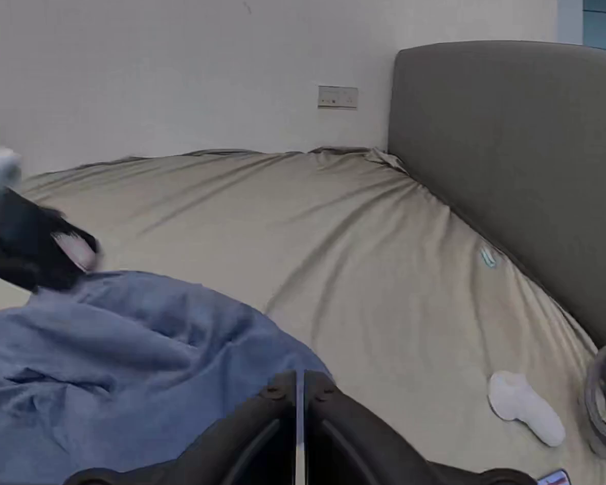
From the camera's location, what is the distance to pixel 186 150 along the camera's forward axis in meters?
1.226

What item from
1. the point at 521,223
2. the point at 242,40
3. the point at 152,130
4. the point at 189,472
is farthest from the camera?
the point at 152,130

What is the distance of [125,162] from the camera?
1.148m

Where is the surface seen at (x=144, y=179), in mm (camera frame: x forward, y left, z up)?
(949, 577, 234)

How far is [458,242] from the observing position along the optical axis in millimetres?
637

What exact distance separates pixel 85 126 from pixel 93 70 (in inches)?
10.61

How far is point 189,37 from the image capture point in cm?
96.6

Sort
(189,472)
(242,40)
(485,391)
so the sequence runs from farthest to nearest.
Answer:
1. (242,40)
2. (485,391)
3. (189,472)

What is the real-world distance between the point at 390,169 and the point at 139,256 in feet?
3.181

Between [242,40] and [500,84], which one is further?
[242,40]

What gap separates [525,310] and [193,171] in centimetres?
107.8

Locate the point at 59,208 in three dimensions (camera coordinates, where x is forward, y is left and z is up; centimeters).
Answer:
(75.2, 81.7, 12.4)

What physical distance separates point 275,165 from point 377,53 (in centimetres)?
69.5

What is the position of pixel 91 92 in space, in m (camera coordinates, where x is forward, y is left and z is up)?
(0.992, 0.961, 0.699)

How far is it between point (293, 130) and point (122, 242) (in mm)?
910

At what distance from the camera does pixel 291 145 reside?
128.6cm

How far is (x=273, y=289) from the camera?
1.557 ft

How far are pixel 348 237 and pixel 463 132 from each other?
0.479 metres

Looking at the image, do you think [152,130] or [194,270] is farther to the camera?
[152,130]

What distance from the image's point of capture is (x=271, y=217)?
70.3cm

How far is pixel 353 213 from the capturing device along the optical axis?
73.4 cm

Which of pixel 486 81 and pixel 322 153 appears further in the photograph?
pixel 322 153

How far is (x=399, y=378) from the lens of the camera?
0.333m
